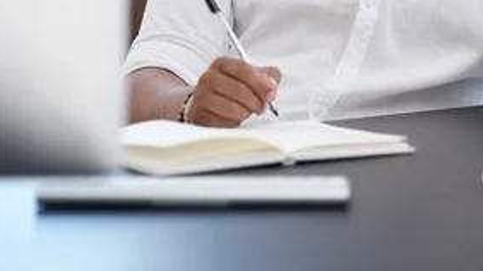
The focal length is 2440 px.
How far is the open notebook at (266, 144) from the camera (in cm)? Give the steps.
Opposite edges: (119, 148), (414, 148)
True span ≈ 27.8 cm
Apparent span = 414 - 119 = 295 px
Depth = focal length · true span / apparent span = 2440 · 27.8 / 295 = 229.9 cm
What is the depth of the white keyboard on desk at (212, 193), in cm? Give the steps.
Opposite edges: (35, 193), (350, 191)
True span ≈ 27.9 cm
Apparent span = √((350 - 35)² + (193 - 191)²) = 315 px
Depth = focal length · true span / apparent span = 2440 · 27.9 / 315 = 216.1 cm
